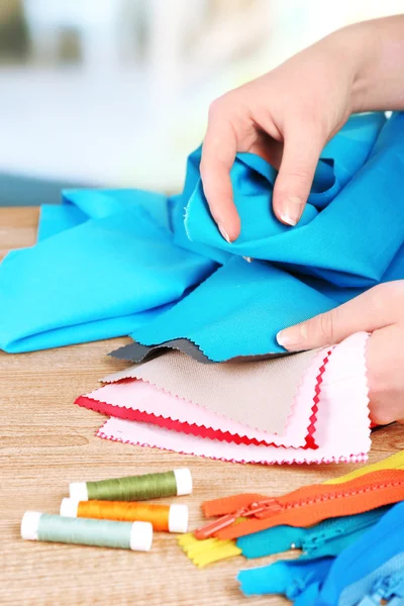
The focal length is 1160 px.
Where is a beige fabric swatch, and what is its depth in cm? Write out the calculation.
Pixel: (228, 385)
Edge pixels: (105, 377), (295, 393)
Span in the image = sqrt((295 - 105)^2 + (393 - 377)^2) = 191 px
Physical span ≈ 9.9 cm
Distance = focal length * physical span / span in the image = 1160 * 9.9 / 191 = 60.1 cm
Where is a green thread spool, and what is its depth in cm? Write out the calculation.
Pixel: (87, 531)
Edge pixels: (21, 524), (152, 538)
Span in the image = sqrt((152 - 21)^2 + (538 - 524)^2) = 132 px
Physical span ≈ 5.8 cm
Distance = focal length * physical span / span in the image = 1160 * 5.8 / 132 = 51.0 cm
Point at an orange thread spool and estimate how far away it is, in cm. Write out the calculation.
Pixel: (130, 513)
Edge pixels: (61, 505), (187, 519)
Span in the image = sqrt((187 - 61)^2 + (519 - 505)^2) = 127 px
Physical span ≈ 5.8 cm
Distance = focal length * physical span / span in the image = 1160 * 5.8 / 127 = 53.0 cm
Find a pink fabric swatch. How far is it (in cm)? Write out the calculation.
Pixel: (330, 420)
Edge pixels: (100, 436), (367, 404)
Span in the image = sqrt((367 - 100)^2 + (436 - 404)^2) = 269 px
Physical span ≈ 13.4 cm
Distance = focal length * physical span / span in the image = 1160 * 13.4 / 269 = 57.8 cm
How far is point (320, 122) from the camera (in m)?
0.712
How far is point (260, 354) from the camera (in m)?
0.605
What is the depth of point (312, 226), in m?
0.679
